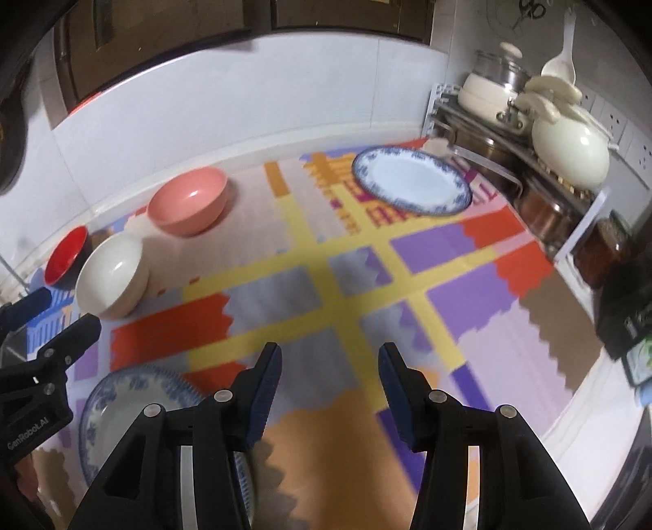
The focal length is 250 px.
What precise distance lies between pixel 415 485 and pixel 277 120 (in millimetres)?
504

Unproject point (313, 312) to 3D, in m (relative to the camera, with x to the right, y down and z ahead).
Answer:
(-0.016, 0.031, 0.247)

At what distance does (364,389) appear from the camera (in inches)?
8.03

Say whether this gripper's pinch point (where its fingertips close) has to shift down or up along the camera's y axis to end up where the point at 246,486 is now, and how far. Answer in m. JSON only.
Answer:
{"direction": "down", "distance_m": 0.117}

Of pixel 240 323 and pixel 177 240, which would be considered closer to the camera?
pixel 240 323

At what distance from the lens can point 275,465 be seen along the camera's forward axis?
0.533ft

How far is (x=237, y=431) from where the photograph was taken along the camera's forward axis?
63 millimetres

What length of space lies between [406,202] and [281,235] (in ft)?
0.59

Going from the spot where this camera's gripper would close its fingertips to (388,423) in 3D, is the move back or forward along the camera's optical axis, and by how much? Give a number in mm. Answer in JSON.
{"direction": "forward", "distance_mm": 57}

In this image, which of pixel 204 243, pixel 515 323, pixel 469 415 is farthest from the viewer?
pixel 204 243

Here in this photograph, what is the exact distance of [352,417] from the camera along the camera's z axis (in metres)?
0.19

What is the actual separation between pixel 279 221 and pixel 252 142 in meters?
0.17

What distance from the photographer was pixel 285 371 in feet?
0.70

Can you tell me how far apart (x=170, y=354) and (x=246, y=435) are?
0.21 m

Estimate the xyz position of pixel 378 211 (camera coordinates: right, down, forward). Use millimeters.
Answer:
(67, -94, 335)

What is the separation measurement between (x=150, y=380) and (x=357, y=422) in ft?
0.62

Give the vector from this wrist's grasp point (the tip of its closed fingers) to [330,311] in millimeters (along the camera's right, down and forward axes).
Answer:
(-1, -6, 118)

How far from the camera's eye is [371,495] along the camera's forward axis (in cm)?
14.9

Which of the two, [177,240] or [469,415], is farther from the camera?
[177,240]

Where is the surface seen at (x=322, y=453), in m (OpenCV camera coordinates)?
(-0.006, 0.142, 0.171)

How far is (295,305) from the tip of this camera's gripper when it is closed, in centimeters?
12.7

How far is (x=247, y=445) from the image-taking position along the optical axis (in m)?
0.06

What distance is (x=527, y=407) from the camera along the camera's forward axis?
0.18 meters

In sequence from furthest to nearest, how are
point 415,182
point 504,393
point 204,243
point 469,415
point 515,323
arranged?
1. point 415,182
2. point 204,243
3. point 515,323
4. point 504,393
5. point 469,415

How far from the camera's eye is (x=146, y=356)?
0.685ft

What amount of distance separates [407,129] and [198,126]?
15.66 inches

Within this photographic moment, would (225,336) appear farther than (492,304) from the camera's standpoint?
No
